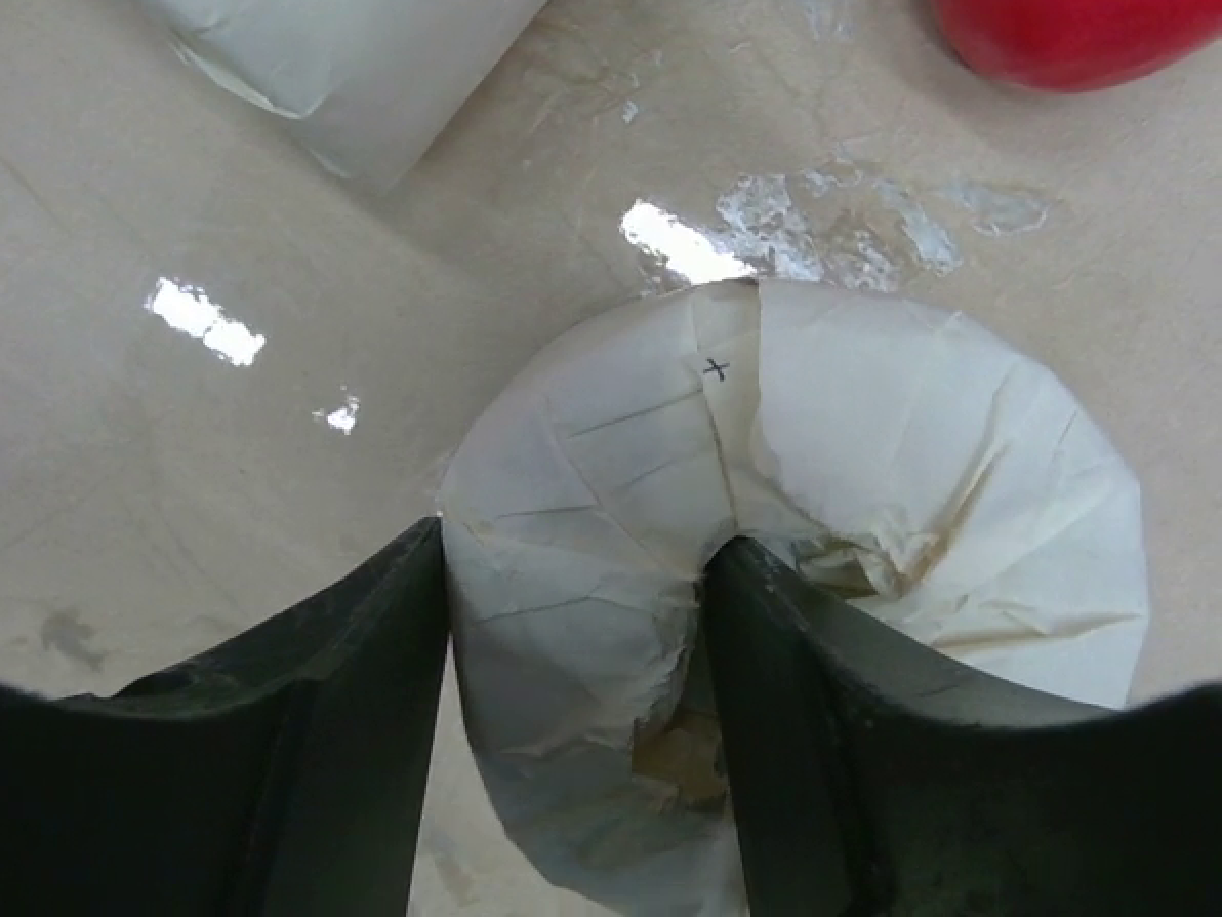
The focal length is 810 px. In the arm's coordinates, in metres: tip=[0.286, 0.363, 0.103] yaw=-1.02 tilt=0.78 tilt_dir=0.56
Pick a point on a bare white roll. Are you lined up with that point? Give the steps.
Bare white roll: pixel (363, 35)
Where the gripper would land if lowered vertically: (574, 534)
Error right in the picture ≈ -0.037 m
Error up in the picture ≈ 0.089 m
Picture right, in the arm's axes = (cos(yaw), sin(yaw)) = (cos(-1.02), sin(-1.02)) = (0.523, -0.852)
Picture up, in the arm's axes = (-sin(yaw), cos(yaw)) = (0.852, 0.523)
Move = error right × picture right + error up × picture up = -0.037 × (0.523, -0.852) + 0.089 × (0.852, 0.523) = (0.056, 0.078) m
Goal = tip + move = (0.286, 0.363) + (0.056, 0.078) = (0.342, 0.441) m
Distance to move = √(0.056² + 0.078²) = 0.096 m
Lined up (within 0.02 m)? 0.096 ≥ 0.02, so no
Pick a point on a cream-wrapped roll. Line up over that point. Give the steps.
Cream-wrapped roll: pixel (864, 433)
Where the gripper would land if lowered vertically: (574, 534)
Error right in the picture ≈ 0.043 m
Error up in the picture ≈ 0.022 m
Picture right, in the arm's axes = (cos(yaw), sin(yaw)) = (cos(-1.02), sin(-1.02)) = (0.523, -0.852)
Picture up, in the arm's axes = (-sin(yaw), cos(yaw)) = (0.852, 0.523)
Move = error right × picture right + error up × picture up = 0.043 × (0.523, -0.852) + 0.022 × (0.852, 0.523) = (0.041, -0.025) m
Goal = tip + move = (0.286, 0.363) + (0.041, -0.025) = (0.327, 0.338) m
Distance to move = √(0.041² + (-0.025)²) = 0.048 m
Lined up before the move (within 0.02 m)? 0.048 ≥ 0.02, so no
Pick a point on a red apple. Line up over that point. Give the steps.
Red apple: pixel (1069, 13)
Where the gripper would land if lowered vertically: (574, 534)
Error right in the picture ≈ 0.102 m
Error up in the picture ≈ 0.104 m
Picture right, in the arm's axes = (cos(yaw), sin(yaw)) = (cos(-1.02), sin(-1.02)) = (0.523, -0.852)
Picture up, in the arm's axes = (-sin(yaw), cos(yaw)) = (0.852, 0.523)
Move = error right × picture right + error up × picture up = 0.102 × (0.523, -0.852) + 0.104 × (0.852, 0.523) = (0.142, -0.033) m
Goal = tip + move = (0.286, 0.363) + (0.142, -0.033) = (0.428, 0.330) m
Distance to move = √(0.142² + (-0.033)²) = 0.146 m
Lined up before the move (within 0.02 m)? 0.146 ≥ 0.02, so no
